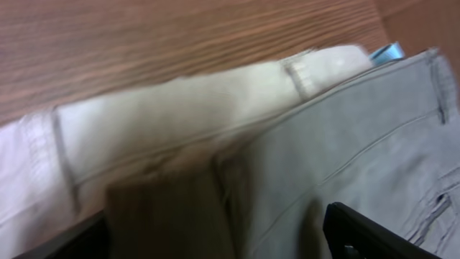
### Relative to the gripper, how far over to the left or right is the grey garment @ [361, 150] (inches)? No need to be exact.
3 in to the right

